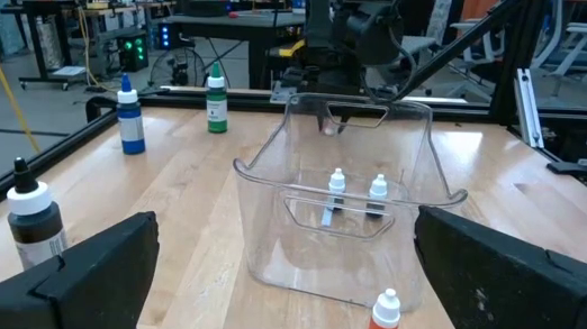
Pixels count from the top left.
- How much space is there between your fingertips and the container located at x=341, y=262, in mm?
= 189
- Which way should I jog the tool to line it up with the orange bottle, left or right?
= right
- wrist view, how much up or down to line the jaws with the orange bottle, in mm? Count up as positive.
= -120
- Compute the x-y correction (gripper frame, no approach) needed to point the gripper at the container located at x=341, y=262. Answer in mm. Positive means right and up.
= (59, -117)
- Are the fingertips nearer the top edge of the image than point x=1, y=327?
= yes
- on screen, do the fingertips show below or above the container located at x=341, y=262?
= above
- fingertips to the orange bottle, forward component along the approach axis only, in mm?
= 90
